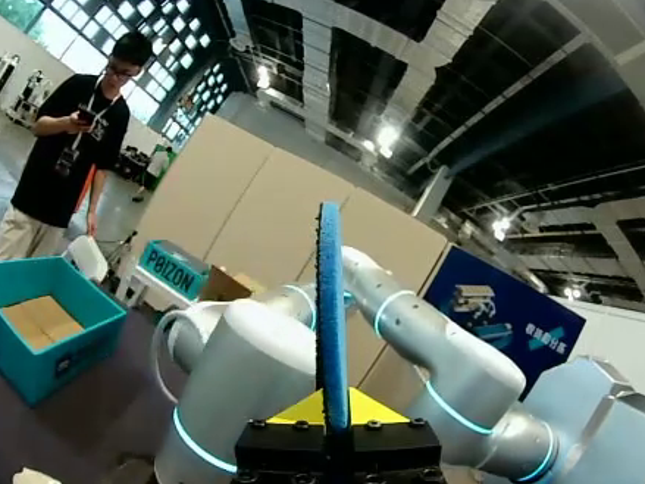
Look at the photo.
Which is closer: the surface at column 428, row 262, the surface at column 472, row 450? surface at column 472, row 450
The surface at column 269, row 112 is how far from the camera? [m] 8.10
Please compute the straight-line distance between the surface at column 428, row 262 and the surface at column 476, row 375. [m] 1.91
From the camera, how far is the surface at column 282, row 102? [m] 7.83
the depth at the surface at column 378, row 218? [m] 2.26
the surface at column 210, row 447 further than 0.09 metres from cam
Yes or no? yes
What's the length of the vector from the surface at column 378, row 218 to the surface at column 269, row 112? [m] 7.05
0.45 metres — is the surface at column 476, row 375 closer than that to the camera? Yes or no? yes
